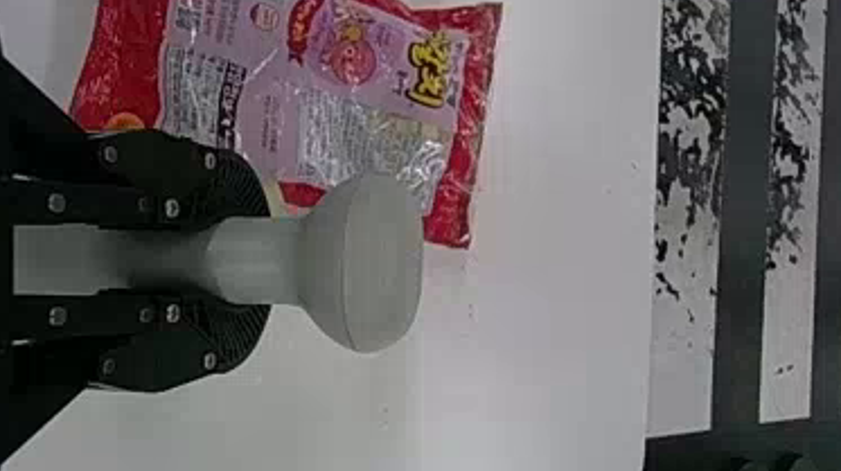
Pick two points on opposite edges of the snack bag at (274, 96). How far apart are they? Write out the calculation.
Actual size ≈ 23.0 cm
Edges: (83, 70), (481, 126)
Size in the image = √((481 − 83)² + (126 − 70)²) = 402 px
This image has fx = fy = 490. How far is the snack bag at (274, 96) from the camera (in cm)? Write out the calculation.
Depth = focal length × actual size ÷ size in the image = 490 × 23.0 ÷ 402 = 28.0 cm
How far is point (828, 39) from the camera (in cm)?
221.5
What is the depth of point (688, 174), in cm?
172.4
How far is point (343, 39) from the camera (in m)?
0.29
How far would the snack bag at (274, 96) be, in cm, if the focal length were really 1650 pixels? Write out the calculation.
Depth = focal length × actual size ÷ size in the image = 1650 × 23.0 ÷ 402 = 94.4 cm
